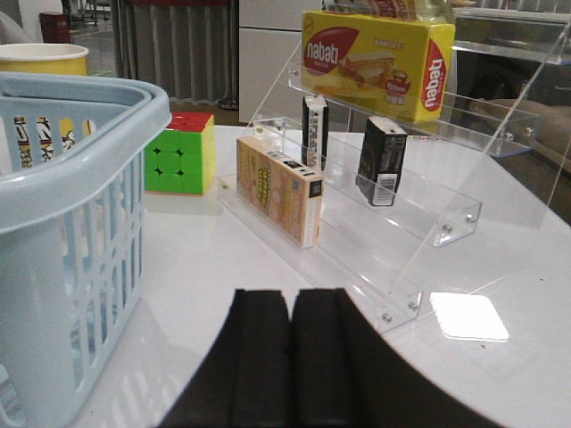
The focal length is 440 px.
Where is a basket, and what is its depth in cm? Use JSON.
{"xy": [58, 191], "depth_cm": 18.7}
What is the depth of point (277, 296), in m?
0.109
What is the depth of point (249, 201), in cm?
56.3
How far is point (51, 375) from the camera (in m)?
0.249
